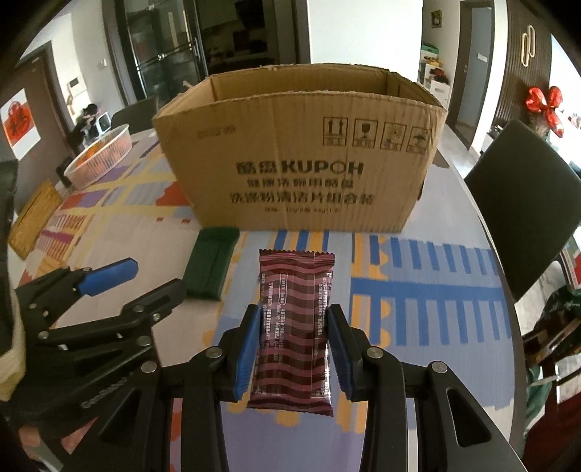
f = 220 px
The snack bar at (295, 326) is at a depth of 0.115 metres.
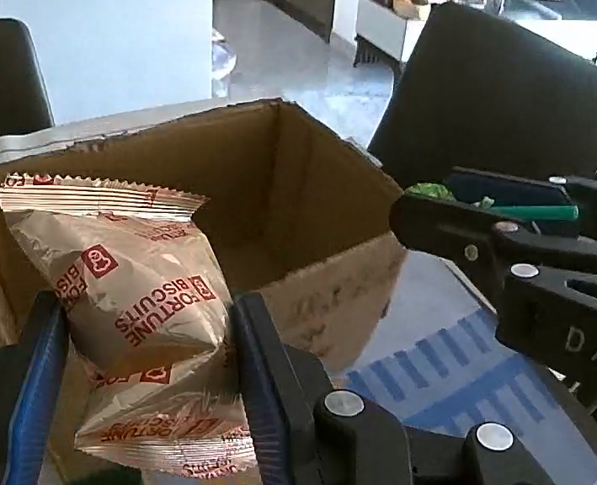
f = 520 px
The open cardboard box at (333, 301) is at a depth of 0.285 metres.
